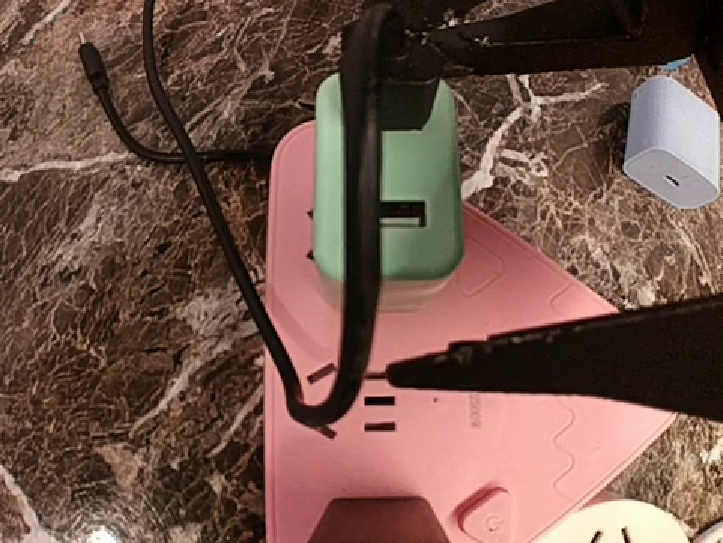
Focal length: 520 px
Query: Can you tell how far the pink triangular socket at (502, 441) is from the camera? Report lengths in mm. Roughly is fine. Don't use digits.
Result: one hundred twenty-two millimetres
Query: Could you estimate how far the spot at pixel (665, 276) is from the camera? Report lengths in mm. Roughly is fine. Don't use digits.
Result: one hundred ninety-two millimetres
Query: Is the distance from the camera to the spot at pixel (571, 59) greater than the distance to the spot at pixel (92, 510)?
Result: nope
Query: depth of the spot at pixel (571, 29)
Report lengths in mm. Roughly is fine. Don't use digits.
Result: ninety-five millimetres
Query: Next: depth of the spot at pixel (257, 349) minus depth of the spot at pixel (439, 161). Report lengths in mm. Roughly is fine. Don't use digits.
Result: sixty-six millimetres
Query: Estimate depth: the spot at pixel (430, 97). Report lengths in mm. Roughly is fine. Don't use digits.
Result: eighty millimetres
